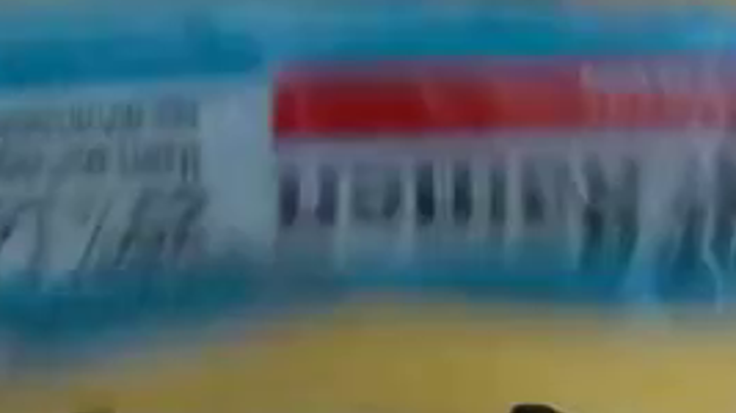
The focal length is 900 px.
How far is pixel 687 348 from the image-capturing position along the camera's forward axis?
7.66 inches

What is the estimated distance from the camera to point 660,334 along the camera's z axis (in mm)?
192

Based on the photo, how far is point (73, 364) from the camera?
15.8 cm

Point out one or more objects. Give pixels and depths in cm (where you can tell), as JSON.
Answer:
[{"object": "yellow tray", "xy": [274, 370], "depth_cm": 16.9}, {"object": "blue packet", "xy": [274, 172]}]

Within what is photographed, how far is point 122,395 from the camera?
0.162 m

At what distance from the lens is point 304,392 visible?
0.172 metres

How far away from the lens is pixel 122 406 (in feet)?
0.535
